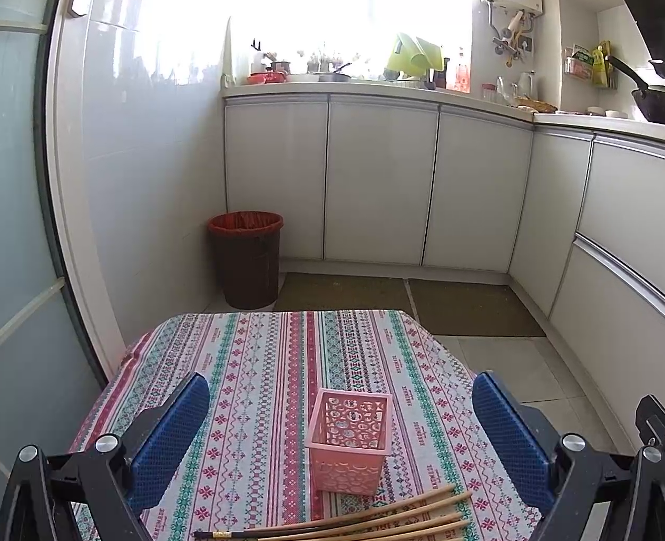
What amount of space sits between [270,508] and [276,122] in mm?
1145

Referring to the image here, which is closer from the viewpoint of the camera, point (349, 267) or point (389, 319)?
point (389, 319)

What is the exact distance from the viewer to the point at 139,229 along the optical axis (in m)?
0.682

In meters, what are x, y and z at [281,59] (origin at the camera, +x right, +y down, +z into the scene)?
(-0.278, -1.126, 1.461)

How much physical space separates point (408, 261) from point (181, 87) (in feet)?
3.404

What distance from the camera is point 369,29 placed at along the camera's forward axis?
1.419m

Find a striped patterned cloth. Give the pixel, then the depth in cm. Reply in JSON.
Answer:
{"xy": [258, 363], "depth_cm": 49.0}

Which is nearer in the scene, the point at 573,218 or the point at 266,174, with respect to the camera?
the point at 573,218

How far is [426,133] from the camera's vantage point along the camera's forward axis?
106.7 cm

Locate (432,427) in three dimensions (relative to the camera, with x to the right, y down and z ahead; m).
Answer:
(0.132, 0.207, 0.381)

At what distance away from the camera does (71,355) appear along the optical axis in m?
0.362

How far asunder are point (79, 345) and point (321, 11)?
6.148 feet

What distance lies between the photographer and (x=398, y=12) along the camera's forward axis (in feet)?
4.446

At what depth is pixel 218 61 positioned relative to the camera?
94.9 cm

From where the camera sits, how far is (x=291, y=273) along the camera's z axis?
53.30 inches

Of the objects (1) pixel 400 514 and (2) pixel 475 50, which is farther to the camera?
(2) pixel 475 50

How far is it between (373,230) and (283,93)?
24.53 inches

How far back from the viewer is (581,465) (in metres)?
0.048

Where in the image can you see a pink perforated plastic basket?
[349, 447]
